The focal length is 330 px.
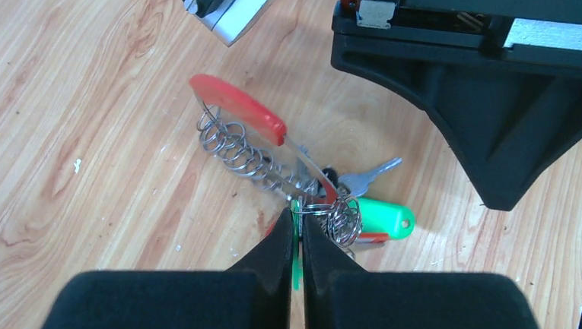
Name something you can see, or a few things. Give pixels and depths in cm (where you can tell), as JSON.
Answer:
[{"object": "keys", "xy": [381, 217], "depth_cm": 20.8}, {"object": "keyring", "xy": [240, 109]}]

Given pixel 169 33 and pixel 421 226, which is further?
pixel 169 33

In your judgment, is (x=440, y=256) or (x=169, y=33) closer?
(x=440, y=256)

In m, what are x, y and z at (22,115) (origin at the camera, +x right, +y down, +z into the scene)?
(-0.216, -0.040, 0.269)

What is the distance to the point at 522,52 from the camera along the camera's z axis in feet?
0.306

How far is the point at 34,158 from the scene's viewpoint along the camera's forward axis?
25.6 centimetres

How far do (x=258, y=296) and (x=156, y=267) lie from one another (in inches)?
8.37

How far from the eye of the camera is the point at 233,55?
0.267 meters

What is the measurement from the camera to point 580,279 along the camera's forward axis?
0.641 ft

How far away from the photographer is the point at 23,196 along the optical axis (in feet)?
0.812

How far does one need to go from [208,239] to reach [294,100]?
119 mm

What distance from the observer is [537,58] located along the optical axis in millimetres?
94

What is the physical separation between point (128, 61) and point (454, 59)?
258mm

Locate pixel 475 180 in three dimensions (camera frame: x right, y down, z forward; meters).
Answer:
(0.085, 0.007, 0.147)

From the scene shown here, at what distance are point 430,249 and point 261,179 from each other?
0.399 ft

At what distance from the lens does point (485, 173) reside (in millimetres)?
144

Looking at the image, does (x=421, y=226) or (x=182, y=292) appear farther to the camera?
(x=421, y=226)

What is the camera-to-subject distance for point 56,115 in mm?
265
